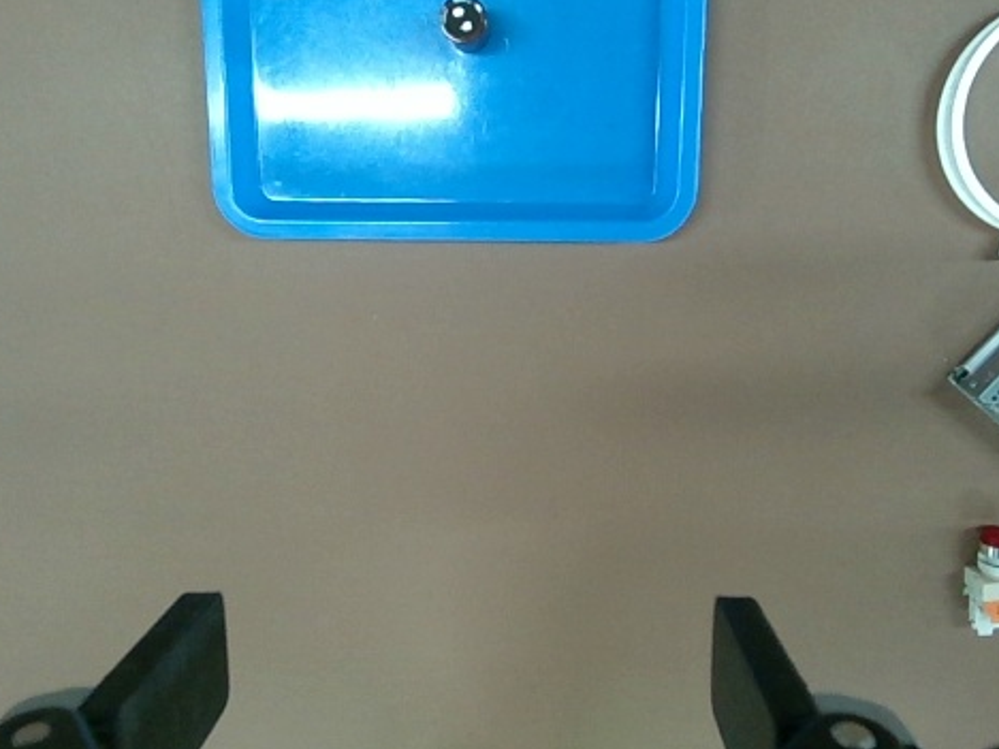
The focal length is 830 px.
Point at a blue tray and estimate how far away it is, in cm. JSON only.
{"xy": [359, 126], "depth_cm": 58.4}
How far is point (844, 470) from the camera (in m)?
0.628
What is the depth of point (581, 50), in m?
0.571
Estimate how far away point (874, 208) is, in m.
0.588
